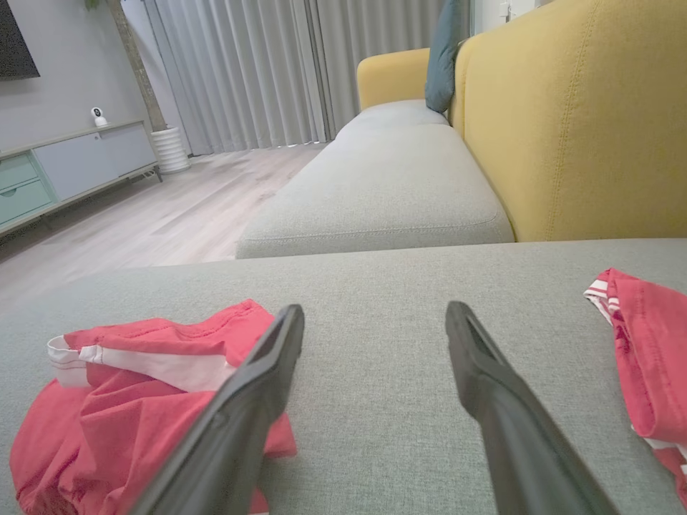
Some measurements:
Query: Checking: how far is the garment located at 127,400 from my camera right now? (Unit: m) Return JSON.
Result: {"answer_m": 0.222}
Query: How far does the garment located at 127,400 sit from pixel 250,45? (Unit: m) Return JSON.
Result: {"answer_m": 4.025}
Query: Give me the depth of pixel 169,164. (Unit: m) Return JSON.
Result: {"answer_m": 3.348}
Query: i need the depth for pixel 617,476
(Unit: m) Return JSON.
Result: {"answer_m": 0.177}
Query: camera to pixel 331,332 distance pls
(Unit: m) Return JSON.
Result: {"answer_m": 0.330}
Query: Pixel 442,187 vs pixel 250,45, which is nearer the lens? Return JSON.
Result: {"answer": "pixel 442,187"}
